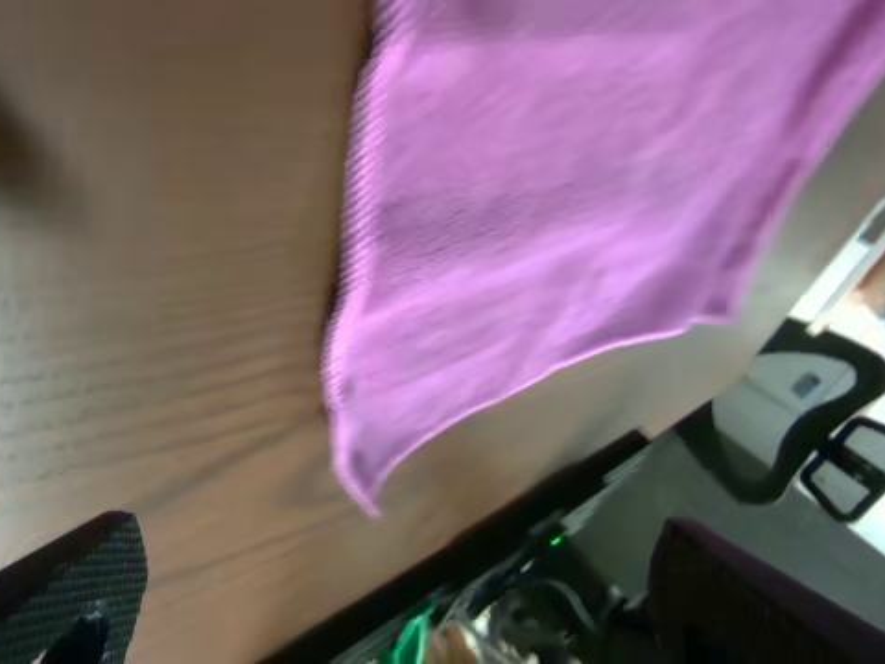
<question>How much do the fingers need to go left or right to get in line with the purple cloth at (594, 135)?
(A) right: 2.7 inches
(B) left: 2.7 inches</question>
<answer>A</answer>
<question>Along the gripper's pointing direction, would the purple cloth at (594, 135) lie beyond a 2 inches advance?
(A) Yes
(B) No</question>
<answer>A</answer>
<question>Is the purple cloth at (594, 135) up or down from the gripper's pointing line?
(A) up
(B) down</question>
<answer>A</answer>
